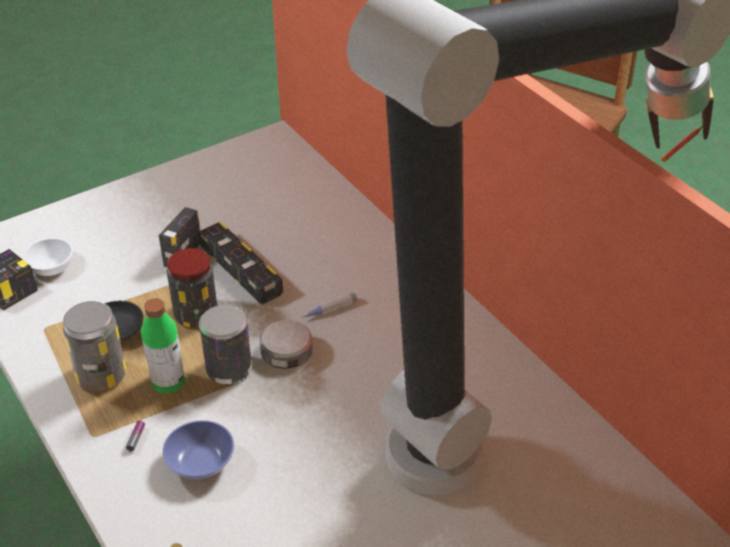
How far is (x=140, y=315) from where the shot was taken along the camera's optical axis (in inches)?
72.56

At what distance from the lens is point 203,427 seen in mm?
1652

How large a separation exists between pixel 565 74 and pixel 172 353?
259.7 centimetres

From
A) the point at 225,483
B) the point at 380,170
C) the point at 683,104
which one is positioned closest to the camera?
the point at 683,104

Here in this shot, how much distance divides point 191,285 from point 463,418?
0.526 meters

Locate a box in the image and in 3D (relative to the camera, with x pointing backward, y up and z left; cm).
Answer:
(180, 233), at (-192.7, 6.9, 32.3)

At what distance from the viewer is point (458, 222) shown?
1280 mm

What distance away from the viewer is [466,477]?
157.6 cm

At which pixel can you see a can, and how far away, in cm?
[286,344], 176.5 cm

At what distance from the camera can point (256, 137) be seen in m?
2.259

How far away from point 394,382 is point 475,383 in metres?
0.231

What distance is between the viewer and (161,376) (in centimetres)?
171.0

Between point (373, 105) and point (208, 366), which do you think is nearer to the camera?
point (208, 366)

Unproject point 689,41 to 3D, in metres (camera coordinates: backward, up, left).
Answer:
(-1.356, 0.285, -0.399)

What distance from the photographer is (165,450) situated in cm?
161.3

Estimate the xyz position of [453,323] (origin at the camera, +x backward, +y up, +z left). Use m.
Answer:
(-1.390, -0.063, -0.112)

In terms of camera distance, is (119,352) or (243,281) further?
(243,281)

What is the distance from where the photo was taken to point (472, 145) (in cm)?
171.6

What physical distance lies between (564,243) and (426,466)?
1.242 ft
